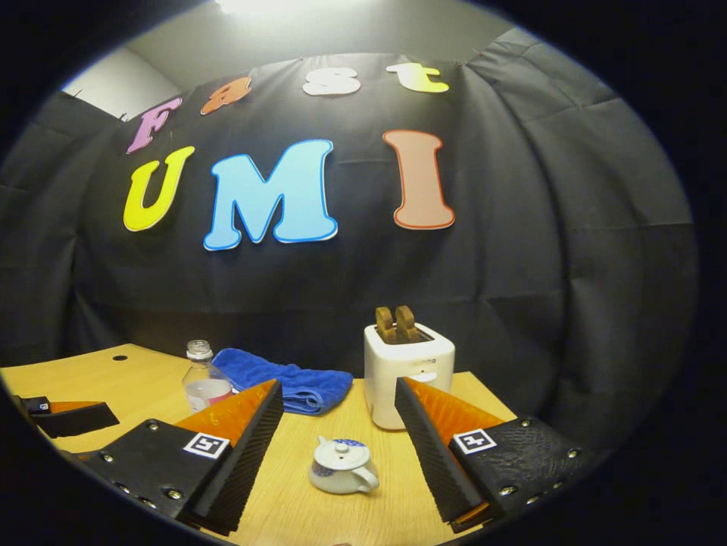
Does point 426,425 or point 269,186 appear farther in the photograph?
point 269,186

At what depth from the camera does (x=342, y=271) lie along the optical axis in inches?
21.10

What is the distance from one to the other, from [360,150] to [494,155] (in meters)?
0.40

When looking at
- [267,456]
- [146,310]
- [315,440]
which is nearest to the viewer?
[267,456]

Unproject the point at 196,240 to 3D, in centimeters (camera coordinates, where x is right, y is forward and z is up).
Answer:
(-42.7, 51.0, 10.2)

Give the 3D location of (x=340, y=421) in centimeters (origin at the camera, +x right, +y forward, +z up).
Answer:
(-3.1, 33.6, -28.3)

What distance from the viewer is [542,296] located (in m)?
0.45

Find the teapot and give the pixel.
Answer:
[341,465]

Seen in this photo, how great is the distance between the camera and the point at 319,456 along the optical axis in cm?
17.8

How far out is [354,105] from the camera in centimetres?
57.3

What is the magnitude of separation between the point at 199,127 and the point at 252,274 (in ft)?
2.09

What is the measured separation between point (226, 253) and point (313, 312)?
10.63 inches

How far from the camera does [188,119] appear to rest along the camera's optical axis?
1.732ft

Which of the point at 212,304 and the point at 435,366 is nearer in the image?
the point at 435,366

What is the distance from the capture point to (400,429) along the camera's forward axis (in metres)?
0.31

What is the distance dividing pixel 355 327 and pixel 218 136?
75.2cm

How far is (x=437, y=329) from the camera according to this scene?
21.59 inches

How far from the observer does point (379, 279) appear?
54.6 centimetres
